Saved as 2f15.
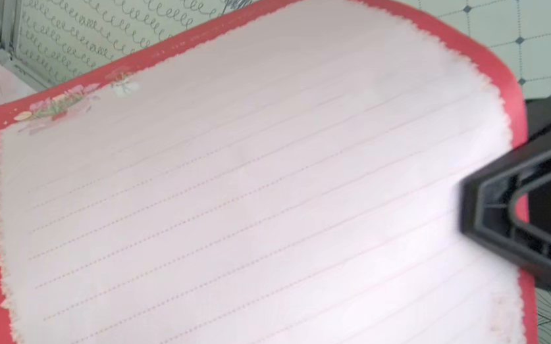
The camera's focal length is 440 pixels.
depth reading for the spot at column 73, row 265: 0.11 meters
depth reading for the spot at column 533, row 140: 0.16 meters
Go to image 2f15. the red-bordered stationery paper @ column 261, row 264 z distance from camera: 0.12 meters
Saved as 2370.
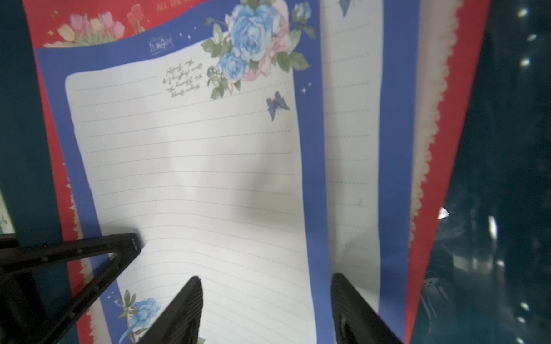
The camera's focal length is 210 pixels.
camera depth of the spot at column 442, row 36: 0.08 meters
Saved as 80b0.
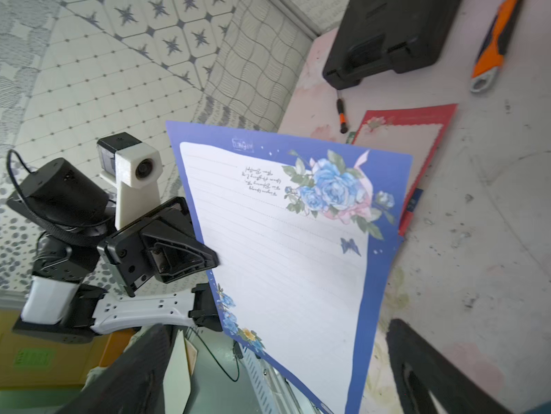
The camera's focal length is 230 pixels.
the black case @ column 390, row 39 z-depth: 0.37 meters
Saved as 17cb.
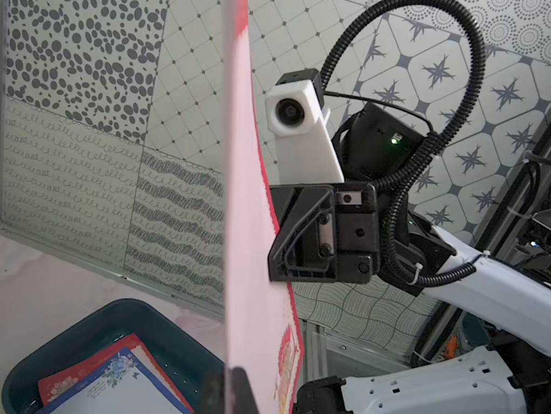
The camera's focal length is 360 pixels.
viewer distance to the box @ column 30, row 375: 0.47 meters
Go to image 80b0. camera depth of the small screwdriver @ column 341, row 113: 0.50 meters
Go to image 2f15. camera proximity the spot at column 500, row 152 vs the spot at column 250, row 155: the spot at column 250, row 155
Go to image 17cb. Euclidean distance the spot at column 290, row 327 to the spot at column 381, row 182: 0.16 meters
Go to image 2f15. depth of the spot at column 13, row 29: 0.69 meters
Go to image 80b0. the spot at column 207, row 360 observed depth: 0.70 meters
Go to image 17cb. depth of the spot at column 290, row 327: 0.23 meters
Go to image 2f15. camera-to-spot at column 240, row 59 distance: 0.15 meters
